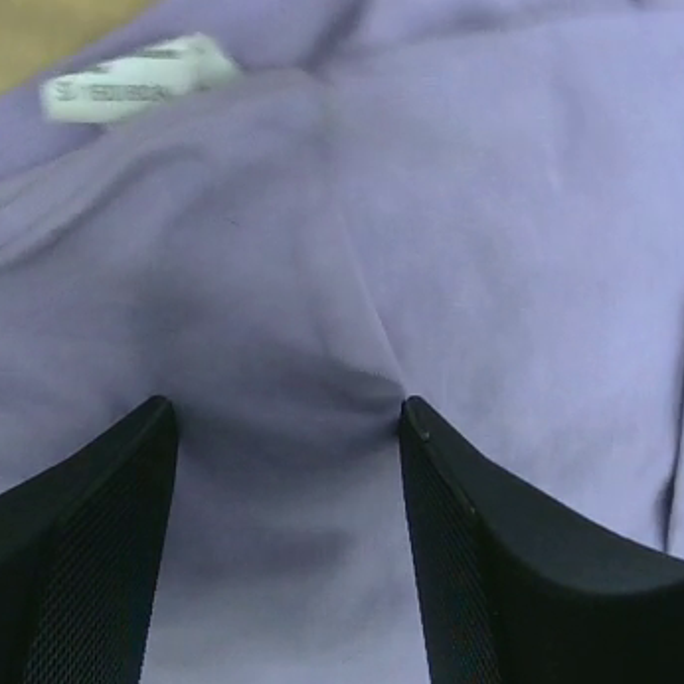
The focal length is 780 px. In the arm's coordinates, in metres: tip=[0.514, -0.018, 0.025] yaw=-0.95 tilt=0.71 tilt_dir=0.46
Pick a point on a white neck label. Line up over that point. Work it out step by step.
White neck label: at (137, 78)
Going straight down, the gripper lands at: (283, 395)
Error right in the picture ≈ -0.025 m
Error up in the picture ≈ 0.061 m
Picture right, in the arm's axes = (cos(yaw), sin(yaw)) = (cos(-0.95), sin(-0.95)) = (0.582, -0.813)
Picture up, in the arm's axes = (-sin(yaw), cos(yaw)) = (0.813, 0.582)
Move = error right · picture right + error up · picture up = -0.025 · (0.582, -0.813) + 0.061 · (0.813, 0.582) = (0.035, 0.056) m
Goal = tip + move = (0.514, -0.018) + (0.035, 0.056) = (0.549, 0.038) m
Length of the move = √(0.035² + 0.056²) = 0.066 m
Already lined up (within 0.02 m)? 0.066 ≥ 0.02, so no
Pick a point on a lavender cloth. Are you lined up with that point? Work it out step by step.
Lavender cloth: at (528, 190)
Going straight down, the gripper lands at: (283, 395)
Error right in the picture ≈ 0.049 m
Error up in the picture ≈ 0.040 m
Picture right, in the arm's axes = (cos(yaw), sin(yaw)) = (cos(-0.95), sin(-0.95)) = (0.582, -0.813)
Picture up, in the arm's axes = (-sin(yaw), cos(yaw)) = (0.813, 0.582)
Move = error right · picture right + error up · picture up = 0.049 · (0.582, -0.813) + 0.040 · (0.813, 0.582) = (0.061, -0.017) m
Goal = tip + move = (0.514, -0.018) + (0.061, -0.017) = (0.575, -0.035) m
Length of the move = √(0.061² + (-0.017)²) = 0.063 m
Lined up (within 0.02 m)? 0.063 ≥ 0.02, so no
